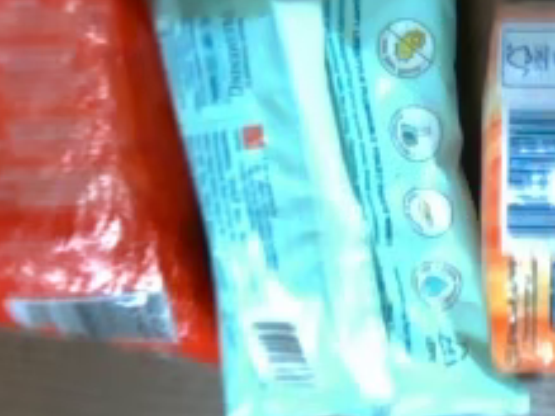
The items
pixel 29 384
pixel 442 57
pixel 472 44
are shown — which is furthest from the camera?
pixel 29 384

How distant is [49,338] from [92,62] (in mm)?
104

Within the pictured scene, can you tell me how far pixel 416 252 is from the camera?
0.639 feet

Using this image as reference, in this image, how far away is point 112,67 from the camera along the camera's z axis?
0.678 ft

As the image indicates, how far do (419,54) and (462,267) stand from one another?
0.166 ft

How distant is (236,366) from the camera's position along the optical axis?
22.3cm

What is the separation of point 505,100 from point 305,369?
3.72 inches

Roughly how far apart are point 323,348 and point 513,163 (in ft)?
0.255

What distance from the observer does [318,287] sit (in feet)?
0.673

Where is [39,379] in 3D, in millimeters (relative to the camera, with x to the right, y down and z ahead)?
(-75, 56, 277)

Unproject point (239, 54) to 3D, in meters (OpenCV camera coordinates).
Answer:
(-0.008, -0.035, 0.199)

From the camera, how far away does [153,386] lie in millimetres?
262

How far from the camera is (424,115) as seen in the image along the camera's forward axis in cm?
18.5

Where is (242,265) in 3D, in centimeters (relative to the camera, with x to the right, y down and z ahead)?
(-0.8, 1.4, 20.8)

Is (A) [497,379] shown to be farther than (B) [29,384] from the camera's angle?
No

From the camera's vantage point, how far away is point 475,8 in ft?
0.665

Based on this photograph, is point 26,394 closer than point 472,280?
No

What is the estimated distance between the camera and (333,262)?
0.667 ft

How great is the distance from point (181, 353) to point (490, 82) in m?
0.127

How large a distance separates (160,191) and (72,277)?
3.3 cm

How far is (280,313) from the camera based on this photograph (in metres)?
0.210

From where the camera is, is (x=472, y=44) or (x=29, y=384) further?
(x=29, y=384)

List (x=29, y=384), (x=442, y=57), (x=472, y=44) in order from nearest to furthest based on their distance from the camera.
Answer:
(x=442, y=57) → (x=472, y=44) → (x=29, y=384)
